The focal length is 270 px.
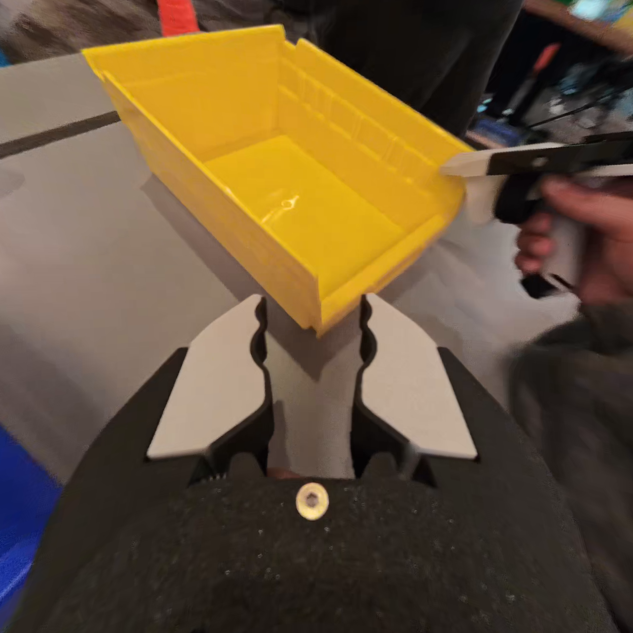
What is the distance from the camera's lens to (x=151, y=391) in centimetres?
7.5

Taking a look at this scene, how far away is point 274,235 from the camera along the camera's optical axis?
0.522 ft

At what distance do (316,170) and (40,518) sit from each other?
0.394m

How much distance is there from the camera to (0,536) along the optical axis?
12.1 cm

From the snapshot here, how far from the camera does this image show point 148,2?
201.9 centimetres

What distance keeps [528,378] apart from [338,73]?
1.181 feet

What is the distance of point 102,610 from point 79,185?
1.235 ft

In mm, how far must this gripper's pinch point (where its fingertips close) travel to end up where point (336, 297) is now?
62

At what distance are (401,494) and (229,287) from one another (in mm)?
235

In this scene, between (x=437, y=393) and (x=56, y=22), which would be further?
(x=56, y=22)

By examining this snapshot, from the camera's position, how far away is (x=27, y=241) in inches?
9.59

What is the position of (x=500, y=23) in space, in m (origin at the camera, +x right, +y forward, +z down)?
(0.261, 0.376, -0.415)

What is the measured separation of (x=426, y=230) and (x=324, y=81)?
209 mm

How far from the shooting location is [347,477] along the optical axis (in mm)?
197

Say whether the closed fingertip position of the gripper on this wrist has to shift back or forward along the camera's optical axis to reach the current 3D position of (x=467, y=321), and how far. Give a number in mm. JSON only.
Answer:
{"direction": "forward", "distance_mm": 137}

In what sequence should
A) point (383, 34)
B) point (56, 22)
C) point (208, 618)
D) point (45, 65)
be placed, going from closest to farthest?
point (208, 618)
point (45, 65)
point (383, 34)
point (56, 22)

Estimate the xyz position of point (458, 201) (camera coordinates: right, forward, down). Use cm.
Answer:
(14.0, 26.3, -11.4)

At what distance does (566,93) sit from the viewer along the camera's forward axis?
7.476 ft

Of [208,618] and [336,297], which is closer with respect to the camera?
[208,618]

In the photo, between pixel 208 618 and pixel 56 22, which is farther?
pixel 56 22

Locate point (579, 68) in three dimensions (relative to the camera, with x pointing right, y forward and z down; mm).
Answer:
(2081, 2102, -1963)

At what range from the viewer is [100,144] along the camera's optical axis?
1.036 ft

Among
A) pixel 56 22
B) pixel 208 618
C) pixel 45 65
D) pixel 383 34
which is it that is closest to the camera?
pixel 208 618

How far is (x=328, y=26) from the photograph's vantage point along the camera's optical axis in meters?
0.566

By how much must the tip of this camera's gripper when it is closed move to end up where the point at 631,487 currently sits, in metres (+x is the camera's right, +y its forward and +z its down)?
(0.195, 0.020, 0.115)

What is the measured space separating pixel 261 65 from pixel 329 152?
4.72 inches

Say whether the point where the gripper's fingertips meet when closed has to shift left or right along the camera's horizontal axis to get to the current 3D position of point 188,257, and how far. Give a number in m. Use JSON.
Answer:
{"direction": "left", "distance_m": 0.125}
